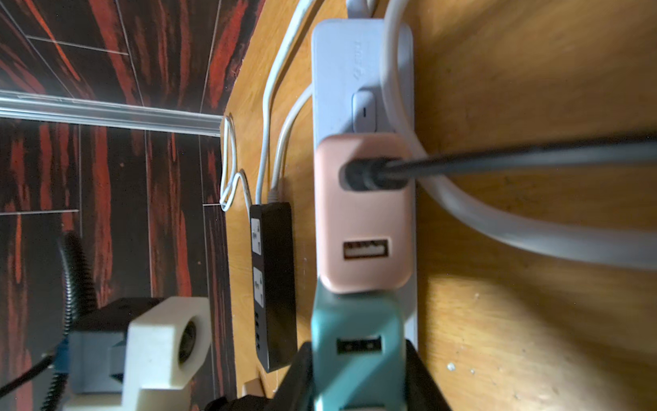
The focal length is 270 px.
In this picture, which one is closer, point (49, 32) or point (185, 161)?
point (49, 32)

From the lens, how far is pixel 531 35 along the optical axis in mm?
82

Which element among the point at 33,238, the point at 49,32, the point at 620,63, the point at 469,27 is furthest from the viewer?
the point at 33,238

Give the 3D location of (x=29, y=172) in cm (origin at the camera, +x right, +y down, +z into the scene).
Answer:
(-58.1, -6.1, 57.0)

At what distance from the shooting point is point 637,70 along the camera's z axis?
62 mm

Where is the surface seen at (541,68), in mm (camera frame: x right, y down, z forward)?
(68, -41, 80)

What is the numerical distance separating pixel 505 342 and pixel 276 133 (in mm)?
273

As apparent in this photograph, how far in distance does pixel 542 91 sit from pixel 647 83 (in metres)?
0.023

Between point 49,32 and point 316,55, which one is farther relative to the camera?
point 49,32

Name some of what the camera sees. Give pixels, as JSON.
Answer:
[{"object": "pink charger", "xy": [362, 212]}, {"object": "teal charger", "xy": [355, 322]}]

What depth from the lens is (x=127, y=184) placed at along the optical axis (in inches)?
25.16

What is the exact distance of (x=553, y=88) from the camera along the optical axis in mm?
77

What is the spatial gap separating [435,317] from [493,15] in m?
0.118

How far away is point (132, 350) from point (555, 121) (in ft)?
0.570

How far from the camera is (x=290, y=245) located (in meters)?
0.277

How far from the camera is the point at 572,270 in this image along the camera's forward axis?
3.00 inches

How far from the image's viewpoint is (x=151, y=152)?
669mm

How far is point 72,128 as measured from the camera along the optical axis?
1.995 ft
